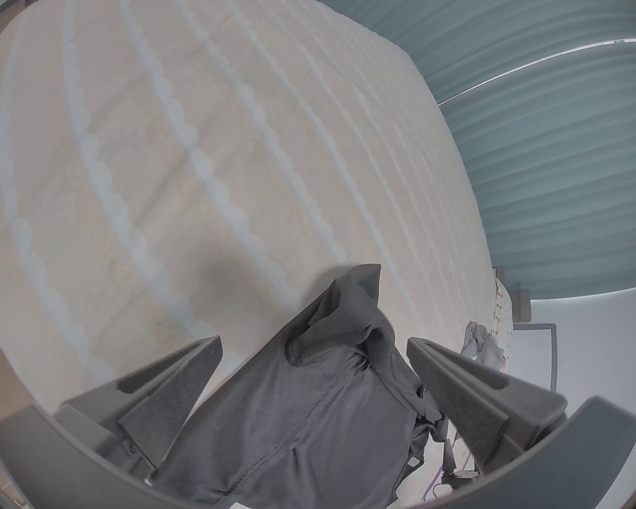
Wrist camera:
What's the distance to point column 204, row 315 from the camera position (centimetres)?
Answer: 13.6 cm.
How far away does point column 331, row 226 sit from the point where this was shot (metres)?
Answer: 0.222 m.
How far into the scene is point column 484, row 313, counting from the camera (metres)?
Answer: 0.752 m.
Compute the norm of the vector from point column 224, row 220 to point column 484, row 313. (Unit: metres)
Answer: 1.067 m.
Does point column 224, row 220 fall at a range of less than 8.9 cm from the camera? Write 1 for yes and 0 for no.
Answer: 0
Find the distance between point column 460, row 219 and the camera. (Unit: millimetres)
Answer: 599 mm.
